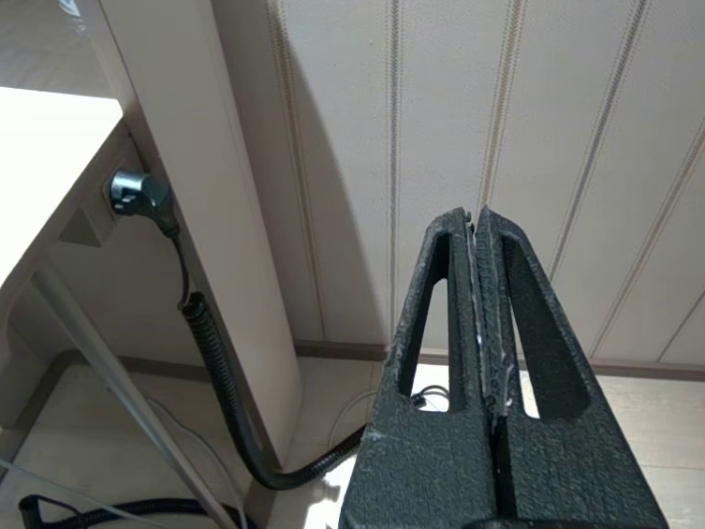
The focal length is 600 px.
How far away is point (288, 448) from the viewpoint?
1109 mm

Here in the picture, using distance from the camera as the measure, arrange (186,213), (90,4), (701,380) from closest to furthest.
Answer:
(90,4) → (186,213) → (701,380)

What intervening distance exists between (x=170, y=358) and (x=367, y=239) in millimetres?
507

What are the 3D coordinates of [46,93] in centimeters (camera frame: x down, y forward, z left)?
(-13.4, 49.5, 23.7)

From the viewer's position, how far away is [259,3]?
2.166ft

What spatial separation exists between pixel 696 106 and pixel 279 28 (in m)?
0.490

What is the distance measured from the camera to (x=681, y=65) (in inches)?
24.73

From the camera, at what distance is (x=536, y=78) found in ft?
2.202

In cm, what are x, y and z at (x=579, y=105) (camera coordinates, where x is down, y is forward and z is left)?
(-19.0, 69.0, -27.0)

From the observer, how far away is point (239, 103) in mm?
765

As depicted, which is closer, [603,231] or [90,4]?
[90,4]

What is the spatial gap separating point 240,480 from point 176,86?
76.0 cm

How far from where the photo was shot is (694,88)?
64.7cm

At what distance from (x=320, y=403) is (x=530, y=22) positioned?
0.789 metres

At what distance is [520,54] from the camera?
2.146ft

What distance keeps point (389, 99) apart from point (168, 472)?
0.764 metres

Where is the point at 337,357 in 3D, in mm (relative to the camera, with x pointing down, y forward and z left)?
(183, 1210, 26)

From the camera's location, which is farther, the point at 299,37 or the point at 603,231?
the point at 603,231

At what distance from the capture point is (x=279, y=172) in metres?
0.848

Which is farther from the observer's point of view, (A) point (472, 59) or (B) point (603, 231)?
(B) point (603, 231)

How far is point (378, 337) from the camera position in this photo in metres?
1.145

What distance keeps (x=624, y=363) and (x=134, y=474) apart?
915 mm

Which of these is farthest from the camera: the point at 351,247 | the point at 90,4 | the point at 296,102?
the point at 351,247
